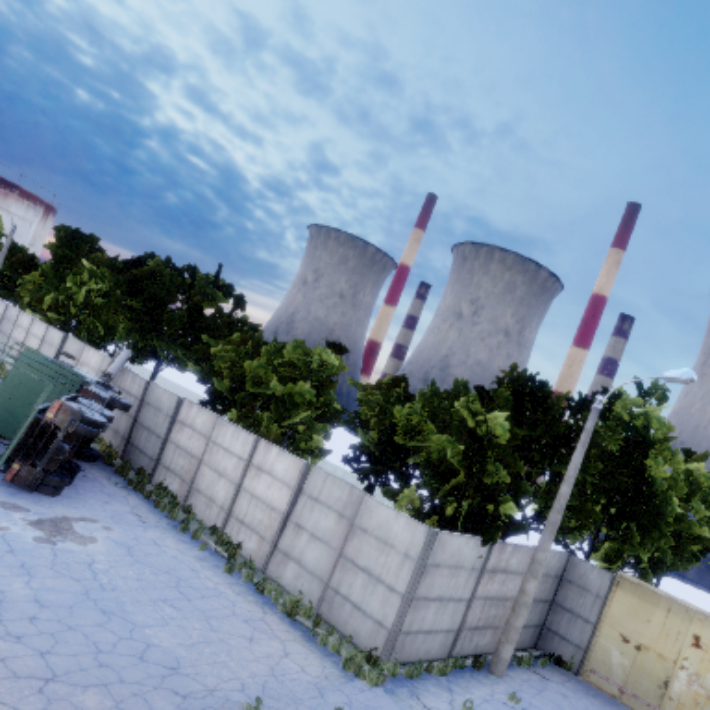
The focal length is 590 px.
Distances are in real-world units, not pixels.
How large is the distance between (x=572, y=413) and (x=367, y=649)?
11.6 m

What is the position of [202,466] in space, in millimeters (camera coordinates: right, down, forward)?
(-5507, 4330, 22672)

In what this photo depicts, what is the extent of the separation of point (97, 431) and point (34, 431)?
5.32 ft

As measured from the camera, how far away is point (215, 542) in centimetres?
1977

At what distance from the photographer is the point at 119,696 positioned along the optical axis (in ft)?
33.2

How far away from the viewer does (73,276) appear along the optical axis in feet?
137

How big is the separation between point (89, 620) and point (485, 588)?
10483mm

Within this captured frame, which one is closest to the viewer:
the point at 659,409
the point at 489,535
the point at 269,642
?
the point at 269,642

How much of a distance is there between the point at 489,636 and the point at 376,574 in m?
5.29

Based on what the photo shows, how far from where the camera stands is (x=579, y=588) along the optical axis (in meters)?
19.6

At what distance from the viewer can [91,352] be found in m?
33.2

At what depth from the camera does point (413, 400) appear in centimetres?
2332

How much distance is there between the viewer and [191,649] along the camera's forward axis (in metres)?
12.4

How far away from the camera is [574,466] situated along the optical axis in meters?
16.8

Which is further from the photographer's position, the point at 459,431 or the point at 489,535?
the point at 459,431

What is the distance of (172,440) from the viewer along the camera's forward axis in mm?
24748

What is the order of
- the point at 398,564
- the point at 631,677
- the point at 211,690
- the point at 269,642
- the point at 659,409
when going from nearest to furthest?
the point at 211,690 < the point at 269,642 < the point at 398,564 < the point at 631,677 < the point at 659,409

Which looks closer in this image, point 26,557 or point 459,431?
point 26,557

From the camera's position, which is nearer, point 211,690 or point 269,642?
point 211,690

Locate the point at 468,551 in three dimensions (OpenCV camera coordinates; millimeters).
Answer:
(3253, 5628, 15934)

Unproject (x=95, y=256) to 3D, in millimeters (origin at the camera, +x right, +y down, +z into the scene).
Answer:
(-16654, -6093, 42606)

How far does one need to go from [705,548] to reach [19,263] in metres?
50.0

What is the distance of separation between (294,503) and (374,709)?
303 inches
